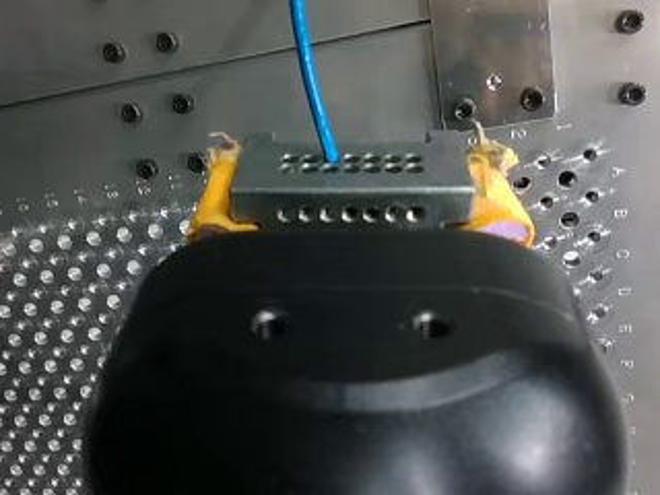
Input: Find the depth of the grey connector seen at (353, 203).
(A) 6cm
(B) 24cm
(C) 12cm
Output: (C)
Input: Please tell me the depth of the spot at pixel (355, 75) as seen from the camera.
(A) 30cm
(B) 19cm
Output: (A)
Input: What distance is the spot at pixel (382, 194) from the camera at?
(A) 12cm
(B) 6cm
(C) 8cm
Output: (A)
Input: How far is the spot at pixel (355, 50) located from the grey connector seen at (353, 203)?
(A) 20cm
(B) 9cm
Output: (A)
Input: From where this photo was taken, how far away is the spot at pixel (203, 128)?
(A) 33cm
(B) 23cm
Output: (A)
Input: In the actual world, the spot at pixel (203, 128) is how far from the spot at pixel (613, 361)?
(A) 12cm
(B) 25cm
Output: (B)
